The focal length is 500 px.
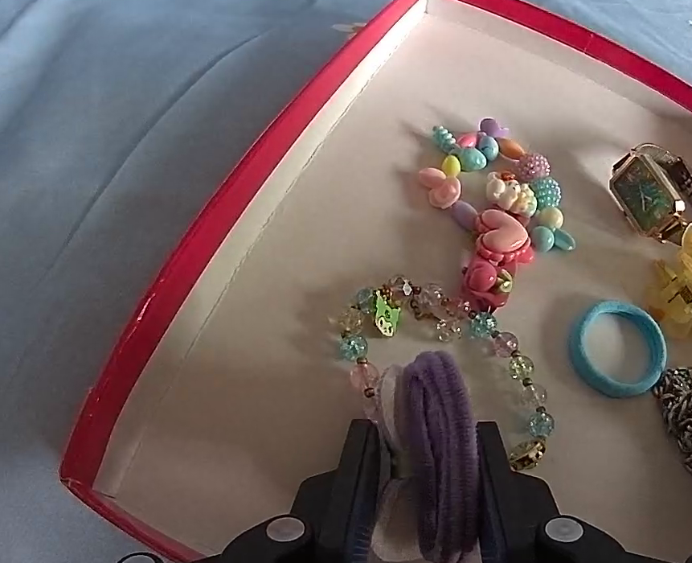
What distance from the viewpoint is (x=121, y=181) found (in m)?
0.176

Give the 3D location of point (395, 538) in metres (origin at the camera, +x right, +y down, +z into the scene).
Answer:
(0.010, 0.059, 0.102)

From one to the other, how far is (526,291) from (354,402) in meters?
0.074

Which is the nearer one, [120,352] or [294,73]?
[120,352]

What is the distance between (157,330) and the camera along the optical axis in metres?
0.125

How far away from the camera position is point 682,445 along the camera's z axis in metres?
0.135

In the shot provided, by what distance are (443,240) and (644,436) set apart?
9.9cm

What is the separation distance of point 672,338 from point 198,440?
173 mm

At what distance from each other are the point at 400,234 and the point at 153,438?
0.346ft

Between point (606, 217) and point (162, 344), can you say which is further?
point (606, 217)

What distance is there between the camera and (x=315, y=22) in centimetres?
26.0

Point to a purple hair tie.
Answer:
[442, 450]

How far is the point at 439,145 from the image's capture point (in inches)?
7.84

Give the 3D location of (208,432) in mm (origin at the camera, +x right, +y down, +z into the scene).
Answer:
(-39, 41, 130)

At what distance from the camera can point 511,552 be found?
7.0 cm

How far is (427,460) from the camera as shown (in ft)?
0.338

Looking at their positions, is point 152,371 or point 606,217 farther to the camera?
point 606,217

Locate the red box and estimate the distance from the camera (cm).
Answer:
(189, 281), 13.5 cm

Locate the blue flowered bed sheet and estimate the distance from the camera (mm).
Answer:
[124, 24], 263 mm

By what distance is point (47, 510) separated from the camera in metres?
0.112
